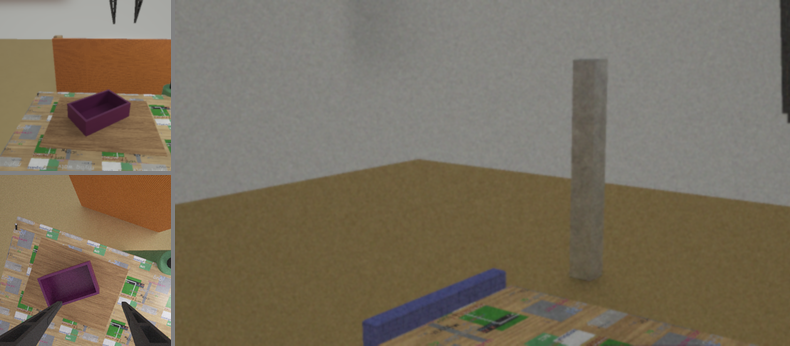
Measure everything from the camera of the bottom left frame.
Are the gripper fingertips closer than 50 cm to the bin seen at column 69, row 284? Yes
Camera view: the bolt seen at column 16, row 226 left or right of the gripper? Left, no doubt.
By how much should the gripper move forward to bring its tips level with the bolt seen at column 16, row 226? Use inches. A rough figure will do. 11 in.
